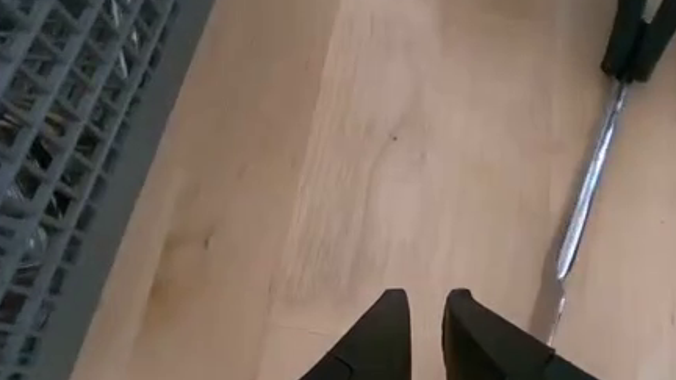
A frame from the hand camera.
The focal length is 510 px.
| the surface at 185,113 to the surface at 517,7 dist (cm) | 15 |
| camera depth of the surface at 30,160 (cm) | 16 |
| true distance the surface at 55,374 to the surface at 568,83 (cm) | 22 |
